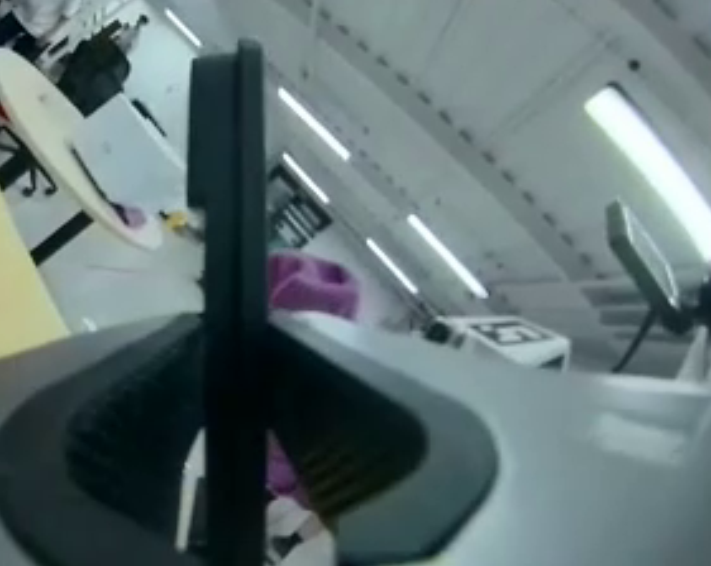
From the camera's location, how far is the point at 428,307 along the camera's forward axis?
5.568 metres

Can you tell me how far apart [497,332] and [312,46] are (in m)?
4.007

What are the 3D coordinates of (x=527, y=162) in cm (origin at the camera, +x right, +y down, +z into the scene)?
(130.7, -79.3, 282.9)

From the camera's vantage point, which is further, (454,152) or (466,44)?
(454,152)

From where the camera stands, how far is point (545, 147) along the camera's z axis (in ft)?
8.380

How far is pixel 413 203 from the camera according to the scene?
4926mm

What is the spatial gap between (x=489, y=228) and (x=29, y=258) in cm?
402.8

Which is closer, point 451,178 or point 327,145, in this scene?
point 451,178

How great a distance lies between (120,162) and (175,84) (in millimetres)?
3992

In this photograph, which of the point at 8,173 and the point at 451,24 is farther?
the point at 451,24

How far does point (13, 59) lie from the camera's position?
2.663ft

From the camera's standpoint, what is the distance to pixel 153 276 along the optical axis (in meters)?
3.362

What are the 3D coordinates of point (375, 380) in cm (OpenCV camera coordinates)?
(0.5, 2.1, 8.9)

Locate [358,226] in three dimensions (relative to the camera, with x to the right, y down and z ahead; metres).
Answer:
(0.048, -0.743, 5.263)

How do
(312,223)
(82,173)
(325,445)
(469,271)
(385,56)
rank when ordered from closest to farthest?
(325,445) → (82,173) → (385,56) → (469,271) → (312,223)

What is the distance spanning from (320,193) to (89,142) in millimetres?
4140

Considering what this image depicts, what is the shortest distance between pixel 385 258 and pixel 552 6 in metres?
3.967

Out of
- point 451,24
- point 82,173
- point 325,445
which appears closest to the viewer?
point 325,445

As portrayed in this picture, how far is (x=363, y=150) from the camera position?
15.429 feet

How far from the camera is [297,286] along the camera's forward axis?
19.6cm

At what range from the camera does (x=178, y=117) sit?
4.124 m

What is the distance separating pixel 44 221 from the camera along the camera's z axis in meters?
1.960

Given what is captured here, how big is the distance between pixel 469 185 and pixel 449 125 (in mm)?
725
